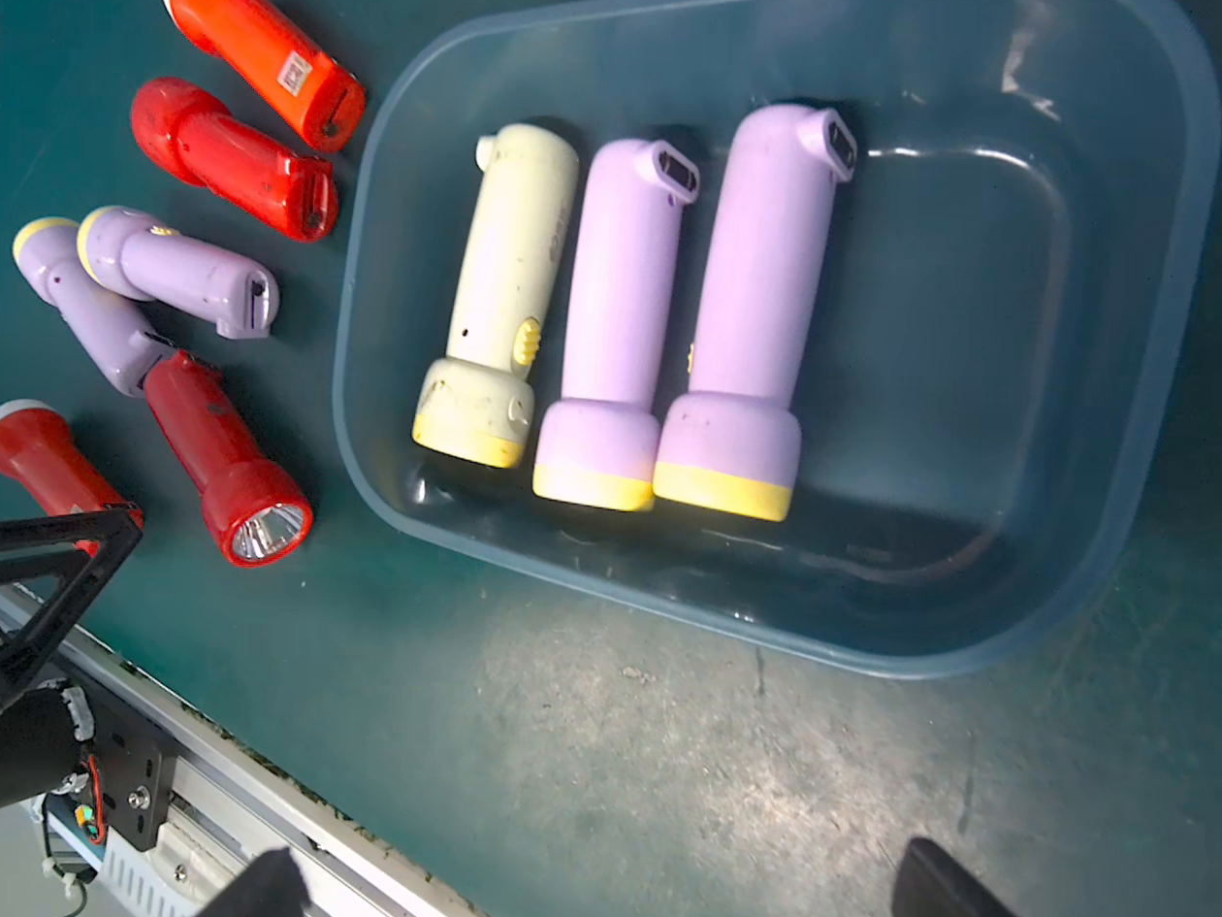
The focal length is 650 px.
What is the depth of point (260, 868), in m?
0.087
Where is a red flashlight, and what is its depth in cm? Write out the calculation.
Pixel: (219, 155)
Edge pixels: (216, 193), (252, 129)
Size in the image = sqrt((252 - 216)**2 + (193 - 129)**2) = 73 px
True size ~ 3.4 cm
Distance from the camera = focal length * true size / size in the image = 650 * 3.4 / 73 = 30.3 cm
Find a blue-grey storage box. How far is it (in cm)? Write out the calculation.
Pixel: (1027, 95)
Edge pixels: (350, 244), (1179, 344)
Size in the image = sqrt((1179 - 350)**2 + (344 - 244)**2) = 835 px
True size ~ 24.6 cm
Distance from the camera = focal length * true size / size in the image = 650 * 24.6 / 835 = 19.1 cm
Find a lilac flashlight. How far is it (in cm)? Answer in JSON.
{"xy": [729, 430], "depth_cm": 20.3}
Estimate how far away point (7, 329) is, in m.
0.490
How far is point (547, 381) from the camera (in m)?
0.275
